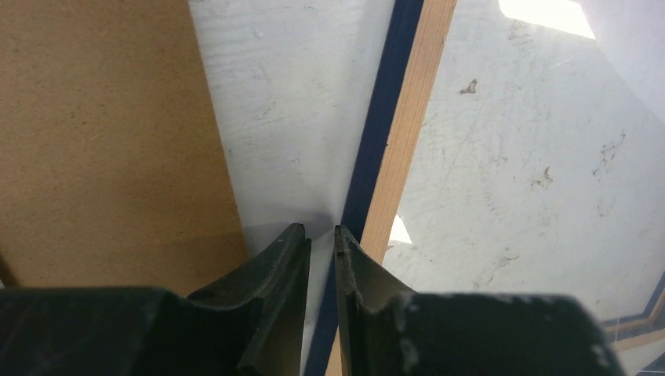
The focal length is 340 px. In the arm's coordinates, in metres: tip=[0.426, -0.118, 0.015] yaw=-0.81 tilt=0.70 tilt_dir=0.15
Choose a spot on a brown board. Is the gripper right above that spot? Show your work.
Brown board: pixel (118, 213)
Going straight down, the gripper lands at: (314, 226)
Gap right in the picture ≈ -0.074 m
Gap up in the picture ≈ 0.021 m
Picture right, in the arm's axes = (cos(yaw), sin(yaw)) = (cos(-0.81), sin(-0.81)) = (0.689, -0.724)
Picture up, in the arm's axes = (-sin(yaw), cos(yaw)) = (0.724, 0.689)
Move = gap right × picture right + gap up × picture up = -0.074 × (0.689, -0.724) + 0.021 × (0.724, 0.689) = (-0.036, 0.068) m
Goal = tip + move = (0.426, -0.118) + (-0.036, 0.068) = (0.390, -0.050) m
Length of the move = √((-0.036)² + 0.068²) = 0.077 m
Lined up (within 0.02 m)? 0.077 ≥ 0.02, so no
